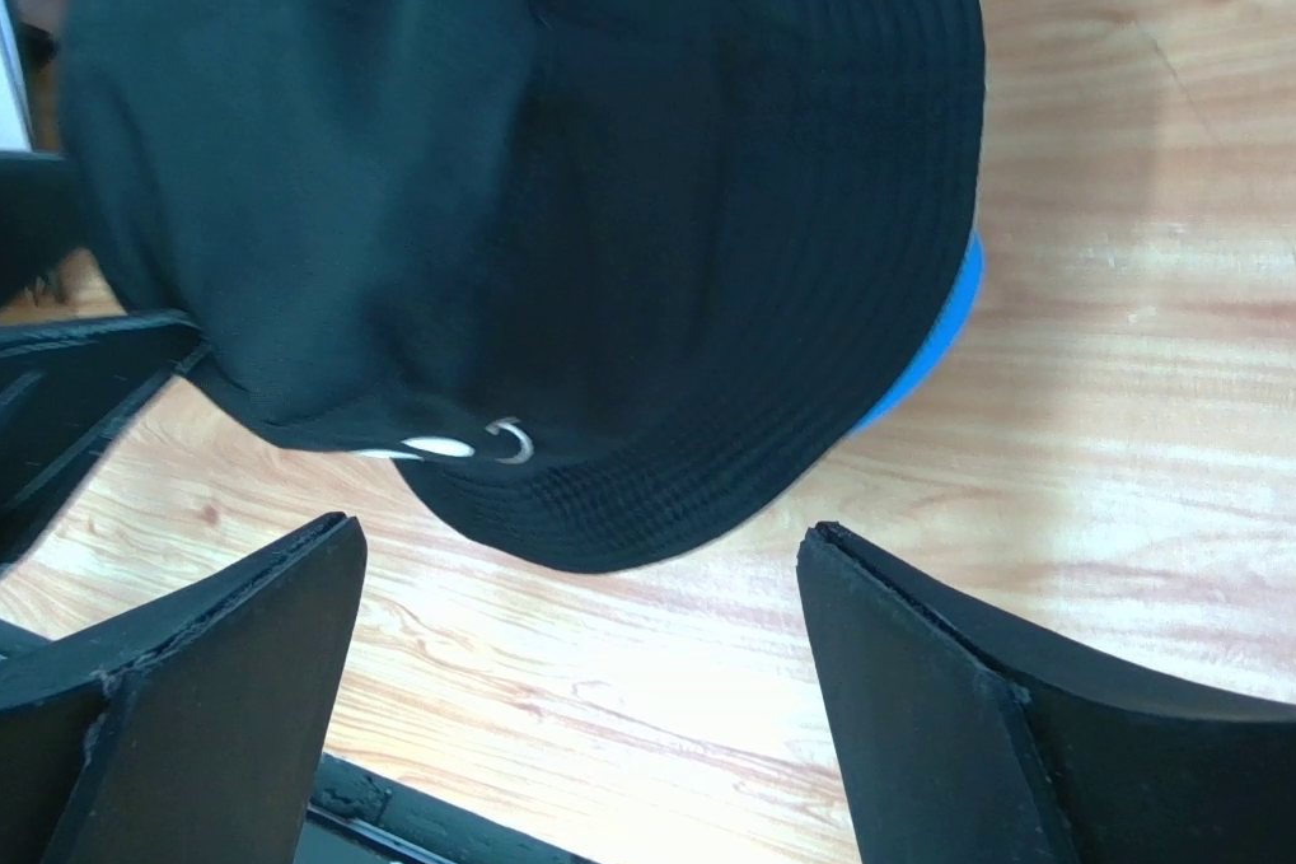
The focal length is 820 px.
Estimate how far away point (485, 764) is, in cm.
40.7
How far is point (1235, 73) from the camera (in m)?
0.277
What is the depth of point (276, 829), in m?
0.112
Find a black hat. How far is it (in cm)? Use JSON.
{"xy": [544, 219], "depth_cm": 15.3}
